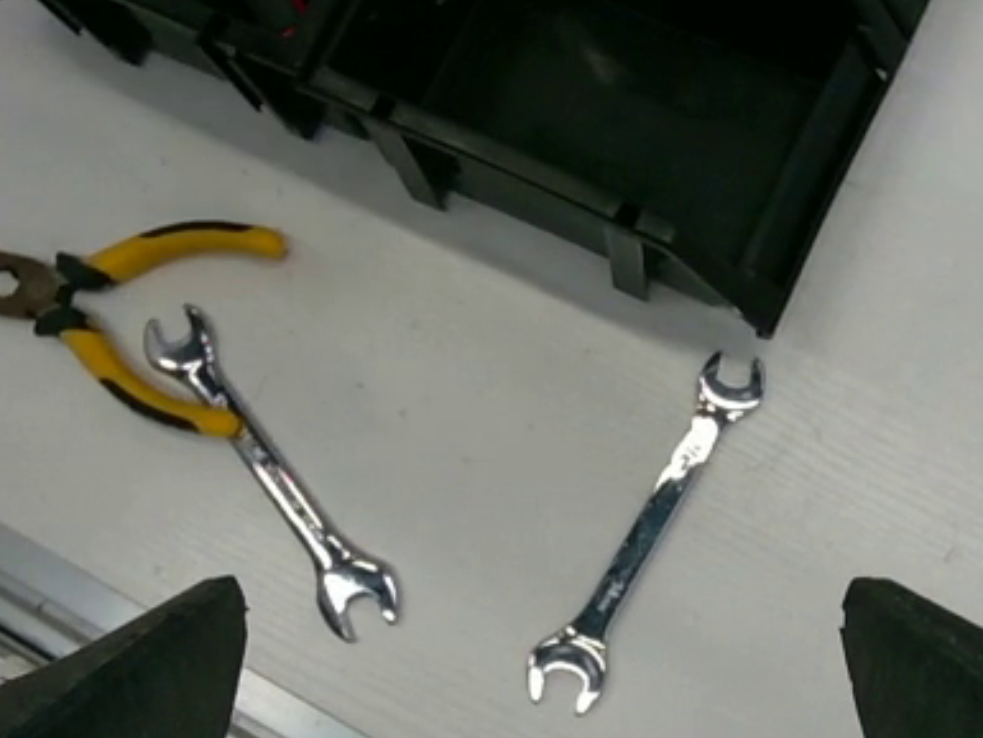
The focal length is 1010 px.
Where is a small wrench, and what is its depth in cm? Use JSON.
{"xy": [575, 652], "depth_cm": 36.8}
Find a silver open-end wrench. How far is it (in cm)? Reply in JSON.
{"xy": [348, 575], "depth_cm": 38.1}
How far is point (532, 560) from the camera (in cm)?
37.6
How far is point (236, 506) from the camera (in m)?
0.391
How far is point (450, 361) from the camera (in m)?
0.390
